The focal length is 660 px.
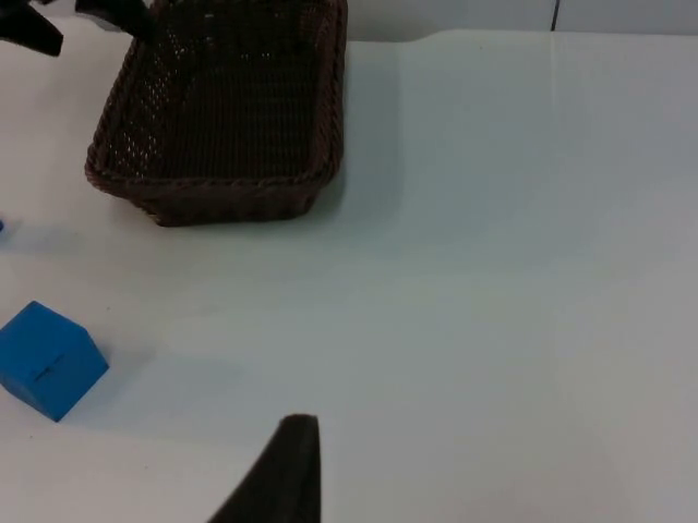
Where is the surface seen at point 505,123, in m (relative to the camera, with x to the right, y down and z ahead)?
(0.147, -0.147, 0.623)

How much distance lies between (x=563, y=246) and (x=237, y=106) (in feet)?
1.126

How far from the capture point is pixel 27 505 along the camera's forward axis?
16.13 inches

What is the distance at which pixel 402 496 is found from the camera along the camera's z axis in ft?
1.309

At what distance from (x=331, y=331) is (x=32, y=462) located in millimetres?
211

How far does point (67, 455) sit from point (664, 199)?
0.487 metres

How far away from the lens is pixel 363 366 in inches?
18.10

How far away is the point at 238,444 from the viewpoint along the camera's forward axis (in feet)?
1.401

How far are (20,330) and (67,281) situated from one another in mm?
104

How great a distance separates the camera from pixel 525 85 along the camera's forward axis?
26.02 inches

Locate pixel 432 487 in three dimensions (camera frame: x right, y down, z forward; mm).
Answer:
(51, 125, 402)

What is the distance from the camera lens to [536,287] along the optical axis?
19.54 inches

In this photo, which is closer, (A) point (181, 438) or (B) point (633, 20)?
(A) point (181, 438)

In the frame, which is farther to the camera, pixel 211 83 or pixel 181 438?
pixel 211 83

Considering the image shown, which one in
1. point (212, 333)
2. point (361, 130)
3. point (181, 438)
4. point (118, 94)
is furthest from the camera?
point (361, 130)

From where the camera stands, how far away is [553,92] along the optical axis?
65.0 cm

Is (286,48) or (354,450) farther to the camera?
(286,48)

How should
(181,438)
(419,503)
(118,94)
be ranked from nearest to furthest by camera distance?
(419,503)
(181,438)
(118,94)

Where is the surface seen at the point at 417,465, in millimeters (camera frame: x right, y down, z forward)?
(43, 115, 411)

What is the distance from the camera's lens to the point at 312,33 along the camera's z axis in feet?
2.272

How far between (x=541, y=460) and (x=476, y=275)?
0.152 m

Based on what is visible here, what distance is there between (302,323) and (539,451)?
0.604 ft

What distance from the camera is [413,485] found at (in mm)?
403
